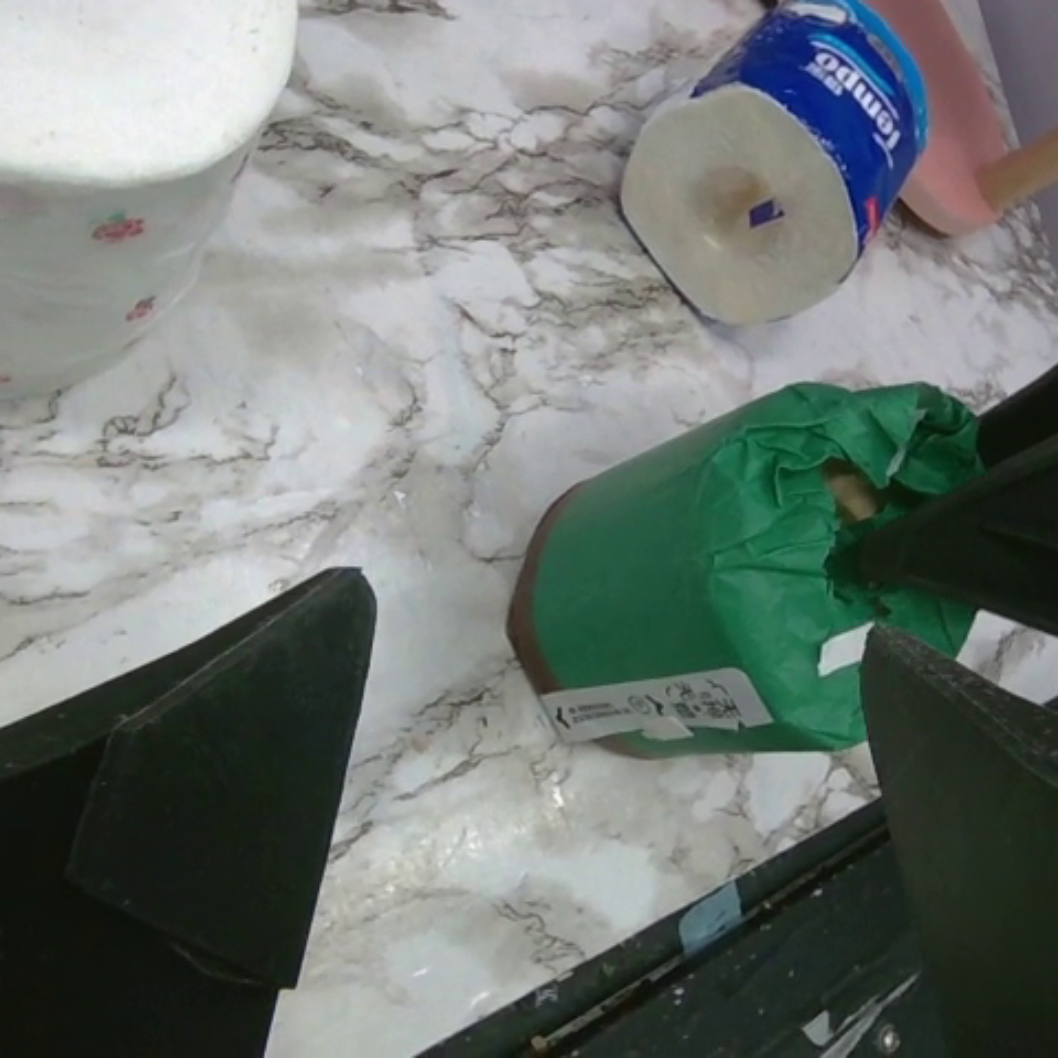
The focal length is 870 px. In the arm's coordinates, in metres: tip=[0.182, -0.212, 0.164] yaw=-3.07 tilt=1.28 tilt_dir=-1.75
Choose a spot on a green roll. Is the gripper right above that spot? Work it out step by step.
Green roll: at (684, 571)
Going straight down, the gripper lands at: (308, 722)
Offset right in the picture ≈ 0.064 m
Offset up in the picture ≈ 0.036 m
Picture right, in the arm's axes = (cos(yaw), sin(yaw)) = (cos(-3.07), sin(-3.07)) = (-0.997, -0.072)
Picture up, in the arm's axes = (-sin(yaw), cos(yaw)) = (0.072, -0.997)
Move = offset right · picture right + offset up · picture up = 0.064 · (-0.997, -0.072) + 0.036 · (0.072, -0.997) = (-0.061, -0.041) m
New position = tip + move = (0.182, -0.212) + (-0.061, -0.041) = (0.121, -0.253) m
Distance to move = √((-0.061)² + (-0.041)²) = 0.073 m
Lined up (within 0.02 m)? 0.073 ≥ 0.02, so no
